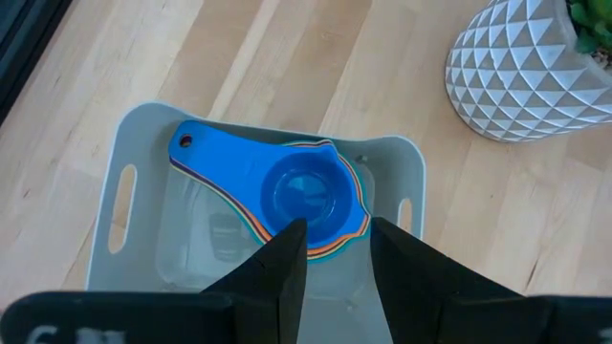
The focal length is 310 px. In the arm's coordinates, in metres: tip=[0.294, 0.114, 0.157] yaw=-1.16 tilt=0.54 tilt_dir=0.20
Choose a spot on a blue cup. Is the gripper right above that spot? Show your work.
Blue cup: pixel (306, 191)
Spot straight below the gripper: (298, 230)
Gap right in the image ~ 0.000 m
Gap up in the image ~ 0.026 m
Image right, in the arm's axes = (cos(yaw), sin(yaw)) = (cos(-1.16), sin(-1.16)) = (0.399, -0.917)
Image up, in the arm's axes = (-sin(yaw), cos(yaw)) = (0.917, 0.399)
Move = gap right * image right + gap up * image up = 0.000 * (0.399, -0.917) + 0.026 * (0.917, 0.399) = (0.024, 0.010) m
Goal = tip + move = (0.294, 0.114) + (0.024, 0.010) = (0.318, 0.124) m
Length of the move = sqrt(0.024**2 + 0.010**2) = 0.026 m
Lined up (within 0.02 m)? 0.026 >= 0.02, so no
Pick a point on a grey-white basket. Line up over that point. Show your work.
Grey-white basket: pixel (124, 143)
Spot straight below the gripper: (298, 230)
Gap right in the image ~ -0.113 m
Gap up in the image ~ 0.053 m
Image right, in the arm's axes = (cos(yaw), sin(yaw)) = (cos(-1.16), sin(-1.16)) = (0.399, -0.917)
Image up, in the arm's axes = (-sin(yaw), cos(yaw)) = (0.917, 0.399)
Move = gap right * image right + gap up * image up = -0.113 * (0.399, -0.917) + 0.053 * (0.917, 0.399) = (0.004, 0.125) m
Goal = tip + move = (0.294, 0.114) + (0.004, 0.125) = (0.298, 0.239) m
Length of the move = sqrt(0.004**2 + 0.125**2) = 0.125 m
Lined up already (within 0.02 m)? 0.125 >= 0.02, so no
